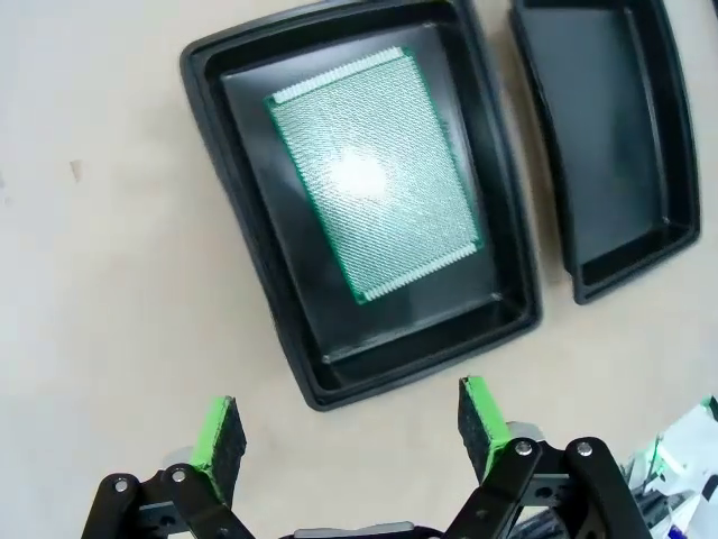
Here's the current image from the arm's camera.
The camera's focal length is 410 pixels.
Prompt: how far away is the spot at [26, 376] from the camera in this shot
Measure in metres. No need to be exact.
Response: 0.20 metres.

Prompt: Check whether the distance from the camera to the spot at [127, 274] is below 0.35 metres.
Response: Yes.

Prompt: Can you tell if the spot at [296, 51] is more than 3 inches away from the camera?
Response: Yes.

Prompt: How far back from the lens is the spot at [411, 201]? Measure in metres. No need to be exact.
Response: 0.21 metres.

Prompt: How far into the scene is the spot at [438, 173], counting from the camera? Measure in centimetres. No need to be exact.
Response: 21 centimetres.

